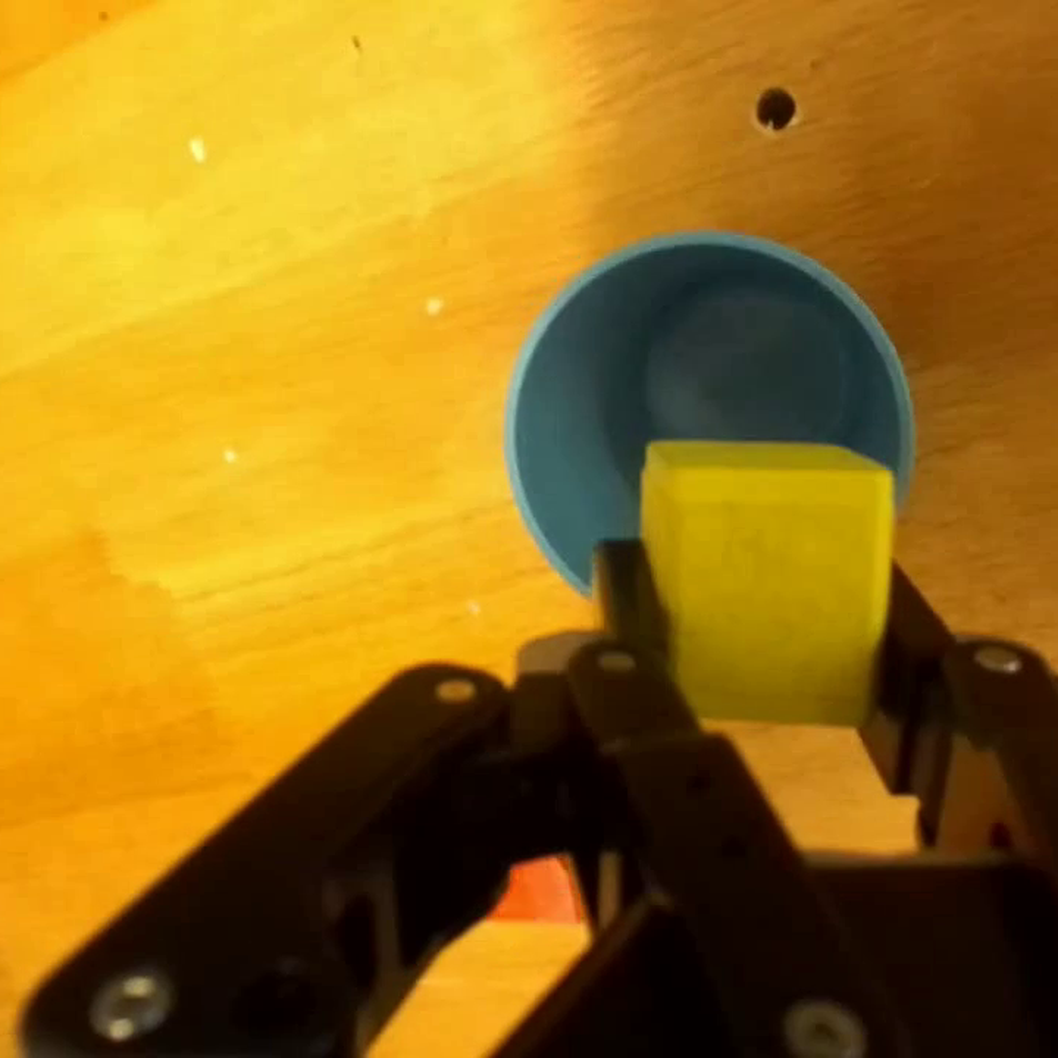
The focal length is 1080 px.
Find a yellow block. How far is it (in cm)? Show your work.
Position in the image: (769, 516)
Edges: (653, 577), (888, 587)
Size in pixels = √((888 - 653)² + (587 - 577)²) = 235 px
Actual size ≈ 3.1 cm
Depth = focal length · actual size / size in pixels = 1080 · 3.1 / 235 = 14.2 cm
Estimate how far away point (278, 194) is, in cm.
33.2
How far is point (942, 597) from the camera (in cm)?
31.1
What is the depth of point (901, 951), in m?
0.085
